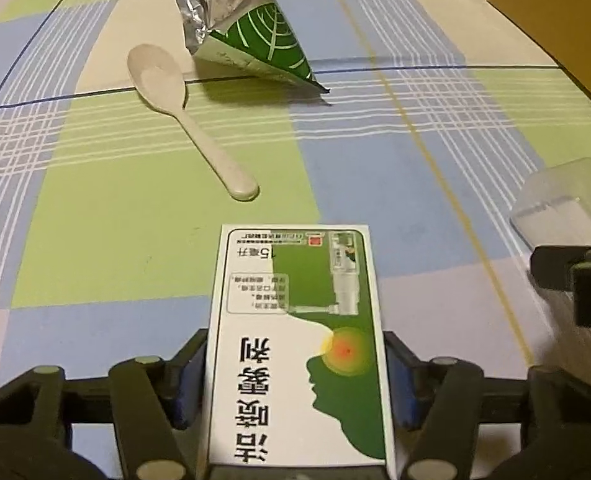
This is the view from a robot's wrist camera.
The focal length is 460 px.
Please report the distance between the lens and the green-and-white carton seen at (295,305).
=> The depth is 14.4 cm.
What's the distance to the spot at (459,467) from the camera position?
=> 6.2 cm or so.
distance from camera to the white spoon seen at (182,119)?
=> I'd say 26.4 cm.
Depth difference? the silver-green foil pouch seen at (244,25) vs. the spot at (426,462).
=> Around 19.4 cm, I think.
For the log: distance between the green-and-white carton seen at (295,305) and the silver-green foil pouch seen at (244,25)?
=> About 19.1 cm, straight-line.
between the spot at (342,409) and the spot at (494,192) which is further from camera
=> The spot at (494,192) is further.
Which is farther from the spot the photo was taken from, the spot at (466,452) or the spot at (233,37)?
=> I'd go with the spot at (233,37).
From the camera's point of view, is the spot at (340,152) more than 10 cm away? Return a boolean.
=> true
